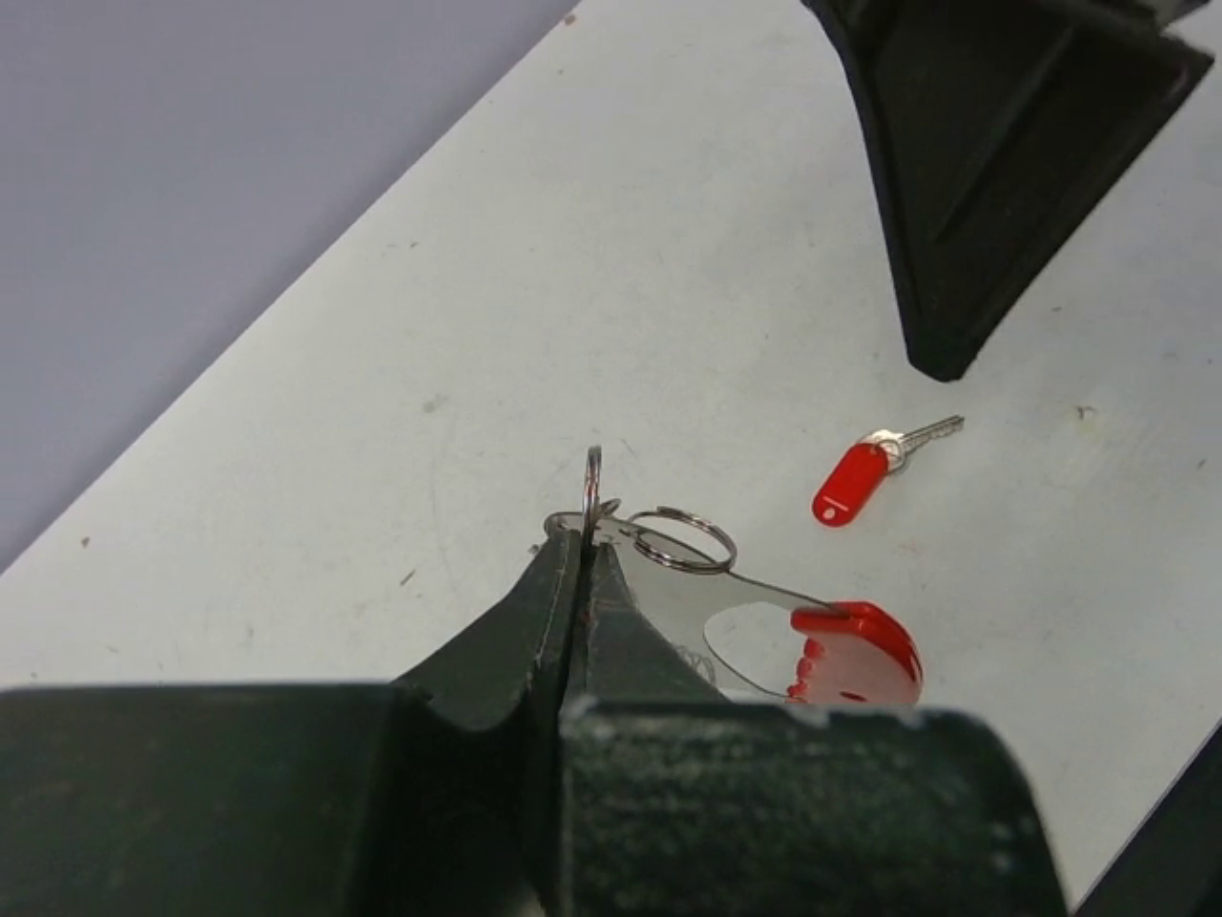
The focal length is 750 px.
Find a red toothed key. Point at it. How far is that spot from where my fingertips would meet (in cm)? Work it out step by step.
Where the fingertips would meet: pixel (581, 553), depth ≈ 14.9 cm
Red toothed key: pixel (854, 478), depth ≈ 36.7 cm
Ahead = object depth − fingertip depth = 36.7 − 14.9 = 21.8 cm
Right of the fingertips ≈ 12.6 cm
Down from the fingertips ≈ -1.2 cm
Straight-line distance = √(ahead² + right² + down²) = √(21.8² + 12.6² + (-1.2)²) = 25.2 cm
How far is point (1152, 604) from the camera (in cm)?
29.9
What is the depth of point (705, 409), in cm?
43.2
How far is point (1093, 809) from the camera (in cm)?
27.5
